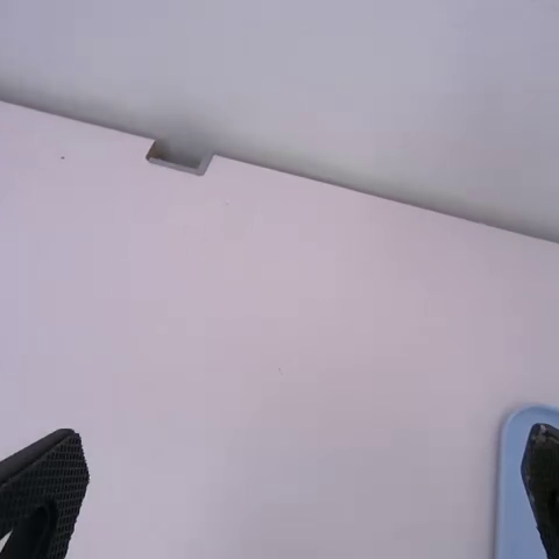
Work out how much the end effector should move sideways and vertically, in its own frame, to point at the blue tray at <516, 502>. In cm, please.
right: 16.4 cm, then down: 22.7 cm
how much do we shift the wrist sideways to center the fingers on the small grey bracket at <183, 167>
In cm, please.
left: 12.3 cm
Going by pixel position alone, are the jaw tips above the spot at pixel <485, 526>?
yes
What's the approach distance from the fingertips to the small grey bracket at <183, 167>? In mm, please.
406 mm
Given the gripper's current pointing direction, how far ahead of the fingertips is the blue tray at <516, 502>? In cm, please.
16.8 cm
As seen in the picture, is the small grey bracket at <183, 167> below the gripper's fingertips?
no
